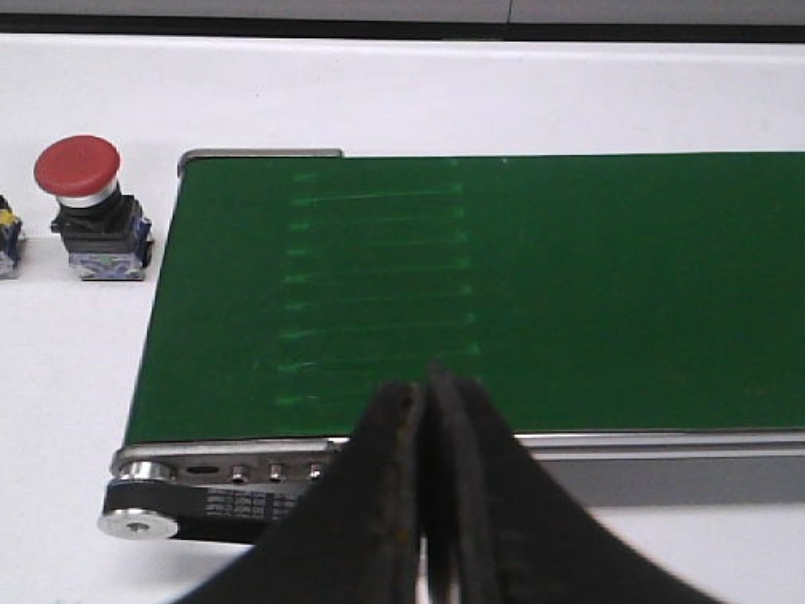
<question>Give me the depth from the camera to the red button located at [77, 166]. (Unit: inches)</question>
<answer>14.5</answer>
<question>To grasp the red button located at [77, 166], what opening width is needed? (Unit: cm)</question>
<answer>3.7</answer>
